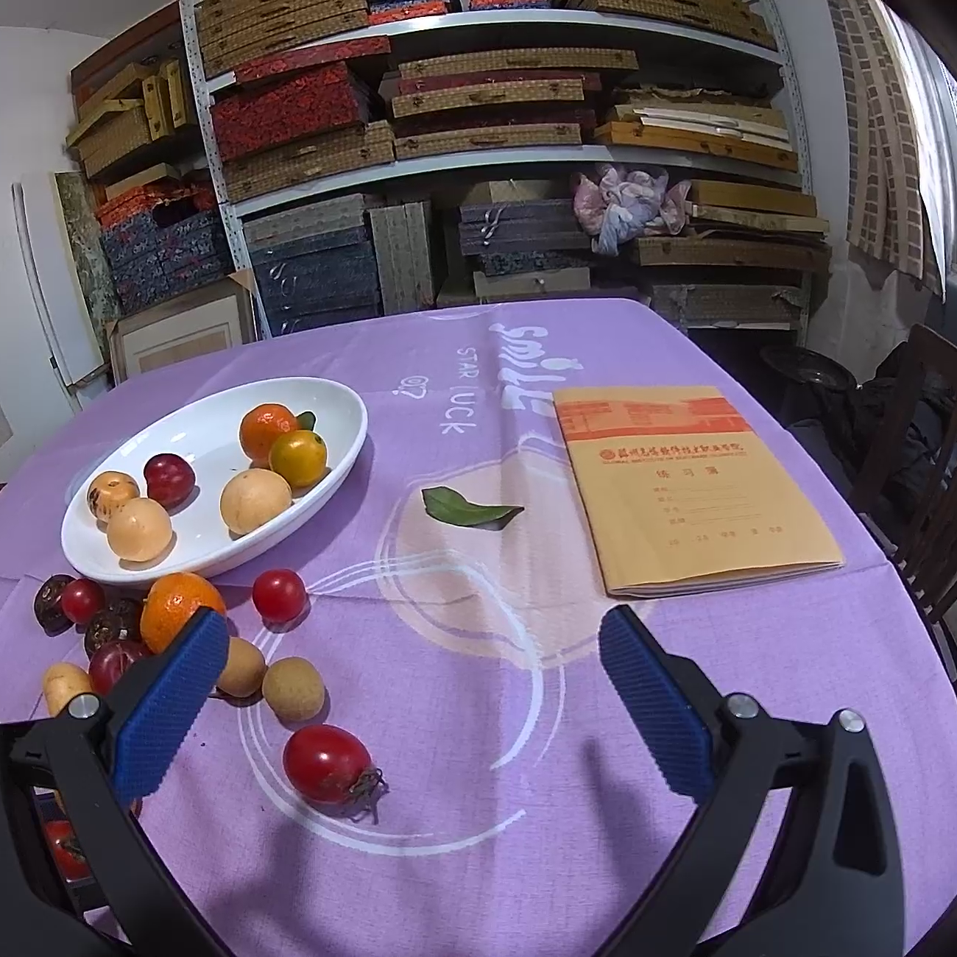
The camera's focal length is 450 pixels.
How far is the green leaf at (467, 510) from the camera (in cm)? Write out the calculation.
True size ≈ 5.3 cm
Opposite edges: (423, 499), (508, 521)
Size in pixels = √((508 - 423)² + (521 - 499)²) = 88 px
Depth = focal length · true size / size in pixels = 450 · 5.3 / 88 = 27.1 cm
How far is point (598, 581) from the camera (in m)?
0.206
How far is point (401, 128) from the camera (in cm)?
100.1
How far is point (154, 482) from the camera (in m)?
0.294
